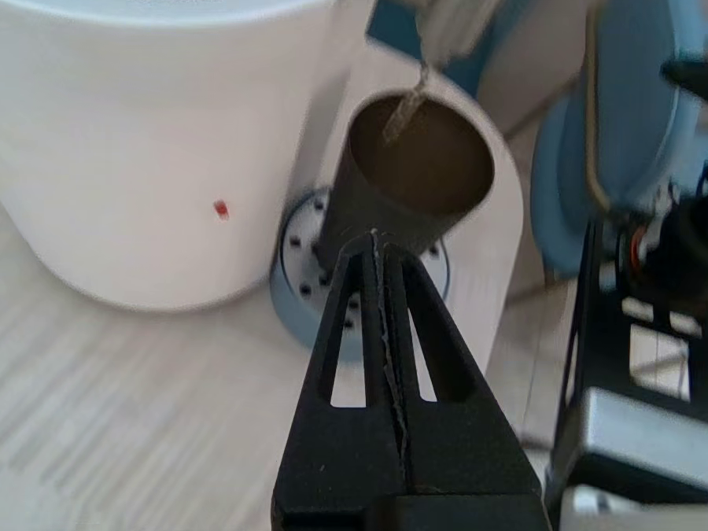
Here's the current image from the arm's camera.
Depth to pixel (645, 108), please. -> about 70.5 cm
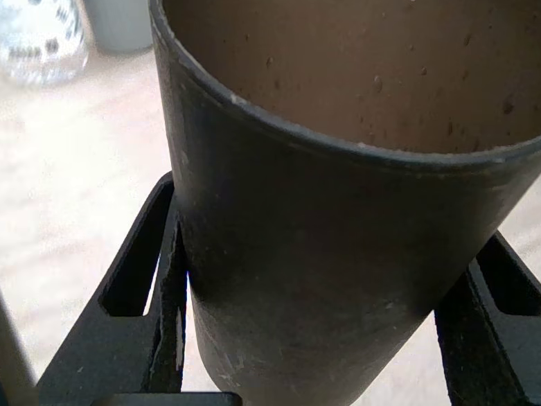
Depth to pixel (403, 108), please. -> about 15.1 cm
